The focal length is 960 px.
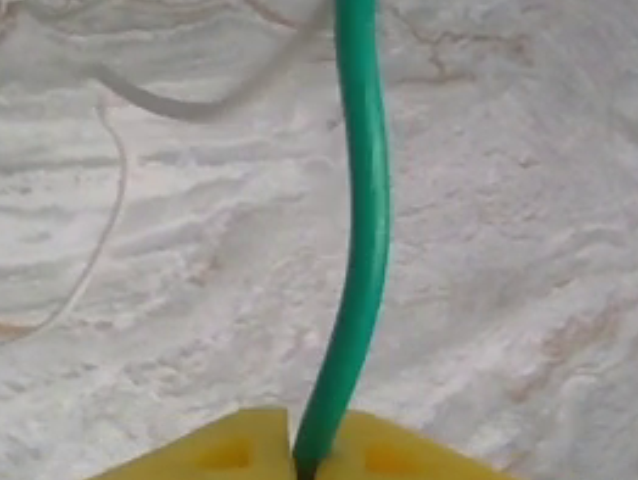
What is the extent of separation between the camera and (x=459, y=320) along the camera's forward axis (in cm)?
32.6

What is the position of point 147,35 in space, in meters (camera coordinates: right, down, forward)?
(-0.050, -0.059, 0.269)

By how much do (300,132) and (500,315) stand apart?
9.9 centimetres

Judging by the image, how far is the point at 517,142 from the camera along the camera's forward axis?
1.202ft

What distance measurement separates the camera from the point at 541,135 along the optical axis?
1.238 feet

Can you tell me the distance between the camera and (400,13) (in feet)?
1.115

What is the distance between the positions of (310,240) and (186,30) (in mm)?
73

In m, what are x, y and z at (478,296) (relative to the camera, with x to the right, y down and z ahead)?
(0.054, 0.018, 0.335)

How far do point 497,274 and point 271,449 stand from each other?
26.7 centimetres

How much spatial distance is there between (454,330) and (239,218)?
89 millimetres

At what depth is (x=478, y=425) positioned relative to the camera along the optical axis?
0.322m

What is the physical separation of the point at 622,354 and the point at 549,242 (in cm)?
5.4

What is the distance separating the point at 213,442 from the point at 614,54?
1.253 feet

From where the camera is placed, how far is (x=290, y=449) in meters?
0.085

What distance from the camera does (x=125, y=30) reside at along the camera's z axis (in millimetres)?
265

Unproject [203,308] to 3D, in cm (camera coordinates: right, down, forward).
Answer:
(-3.2, 1.8, 26.4)

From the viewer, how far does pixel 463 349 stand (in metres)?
0.325

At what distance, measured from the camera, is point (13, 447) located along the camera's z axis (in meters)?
0.225
